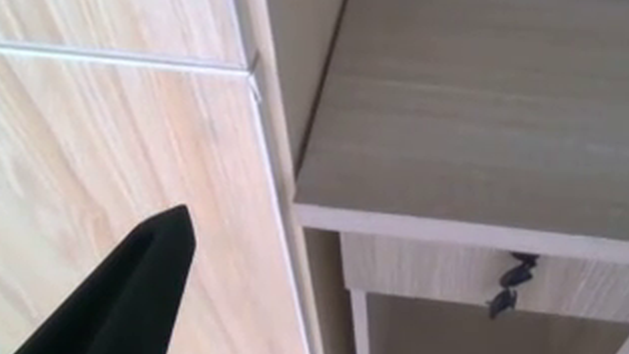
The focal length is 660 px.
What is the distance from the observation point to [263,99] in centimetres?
42.8

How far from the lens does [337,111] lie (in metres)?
0.530

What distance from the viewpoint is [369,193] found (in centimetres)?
47.7

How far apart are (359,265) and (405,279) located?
0.042m

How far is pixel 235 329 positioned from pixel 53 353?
0.617 meters

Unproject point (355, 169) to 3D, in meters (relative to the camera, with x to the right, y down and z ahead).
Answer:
(0.032, -0.005, 0.492)

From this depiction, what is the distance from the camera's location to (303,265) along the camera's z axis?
1.876 feet

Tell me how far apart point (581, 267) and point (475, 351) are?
0.553 m

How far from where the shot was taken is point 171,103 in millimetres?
434

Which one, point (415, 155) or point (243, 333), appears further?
point (243, 333)

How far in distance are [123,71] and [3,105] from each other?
0.105m

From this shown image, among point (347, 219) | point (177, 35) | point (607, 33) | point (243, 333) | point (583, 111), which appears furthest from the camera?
point (243, 333)

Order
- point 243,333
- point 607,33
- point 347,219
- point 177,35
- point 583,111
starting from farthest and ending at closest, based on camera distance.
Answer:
1. point 243,333
2. point 607,33
3. point 583,111
4. point 347,219
5. point 177,35

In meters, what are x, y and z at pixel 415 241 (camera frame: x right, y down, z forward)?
(0.080, 0.050, 0.507)

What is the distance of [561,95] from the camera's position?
529 millimetres

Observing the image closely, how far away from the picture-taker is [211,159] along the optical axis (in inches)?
18.55

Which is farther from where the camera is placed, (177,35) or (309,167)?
(309,167)

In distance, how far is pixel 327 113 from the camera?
529 millimetres

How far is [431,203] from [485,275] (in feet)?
0.317

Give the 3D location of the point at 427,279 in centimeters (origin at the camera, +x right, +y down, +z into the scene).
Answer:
(9.7, 8.7, 54.8)

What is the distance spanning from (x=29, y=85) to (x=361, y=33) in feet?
0.888

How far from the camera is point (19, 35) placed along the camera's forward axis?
41.4cm

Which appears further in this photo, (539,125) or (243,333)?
(243,333)
